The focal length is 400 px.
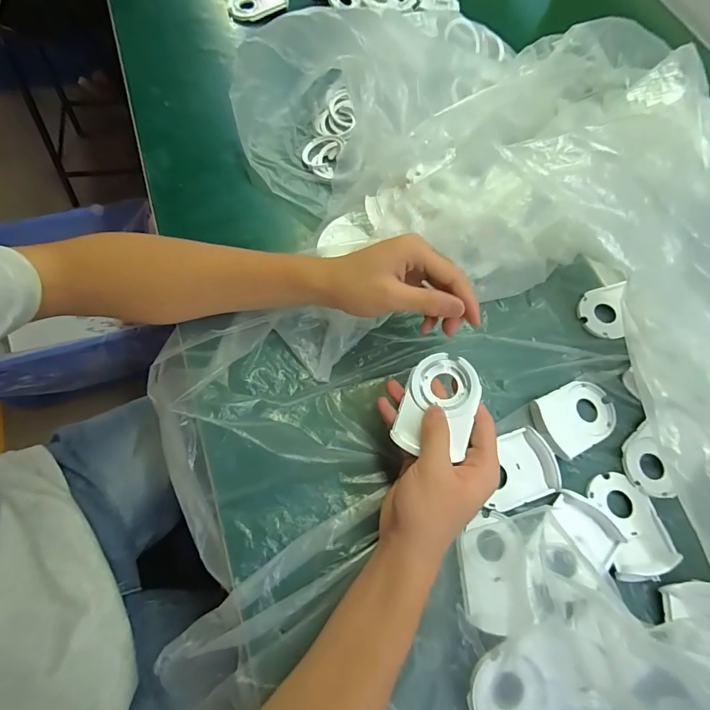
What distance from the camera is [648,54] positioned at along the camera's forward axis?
47.8 centimetres

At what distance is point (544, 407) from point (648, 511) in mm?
120

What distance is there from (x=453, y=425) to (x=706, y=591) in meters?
0.239

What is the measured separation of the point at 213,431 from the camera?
12.12 inches

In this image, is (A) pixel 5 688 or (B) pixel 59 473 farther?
(B) pixel 59 473

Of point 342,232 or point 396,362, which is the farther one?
point 342,232

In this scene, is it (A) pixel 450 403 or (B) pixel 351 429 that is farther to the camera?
(B) pixel 351 429

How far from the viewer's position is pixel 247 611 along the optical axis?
0.288m

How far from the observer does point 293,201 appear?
43.4cm

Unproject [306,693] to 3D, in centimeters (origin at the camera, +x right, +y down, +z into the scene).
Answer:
(-2.9, 20.4, 23.9)

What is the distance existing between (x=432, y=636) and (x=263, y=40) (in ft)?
1.848

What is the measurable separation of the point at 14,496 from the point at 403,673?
0.394m

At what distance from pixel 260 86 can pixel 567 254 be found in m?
0.384

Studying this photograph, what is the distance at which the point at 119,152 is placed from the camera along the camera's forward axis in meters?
1.656

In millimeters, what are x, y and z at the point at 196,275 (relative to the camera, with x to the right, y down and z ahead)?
(-131, -66, 328)

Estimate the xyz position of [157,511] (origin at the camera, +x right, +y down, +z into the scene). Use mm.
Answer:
(-246, 194, 492)

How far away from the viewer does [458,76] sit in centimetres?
46.0

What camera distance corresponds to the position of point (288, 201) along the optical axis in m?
0.435

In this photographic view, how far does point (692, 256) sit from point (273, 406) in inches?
14.12

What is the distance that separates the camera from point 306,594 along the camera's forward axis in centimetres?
28.8

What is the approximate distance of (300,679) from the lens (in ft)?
0.822
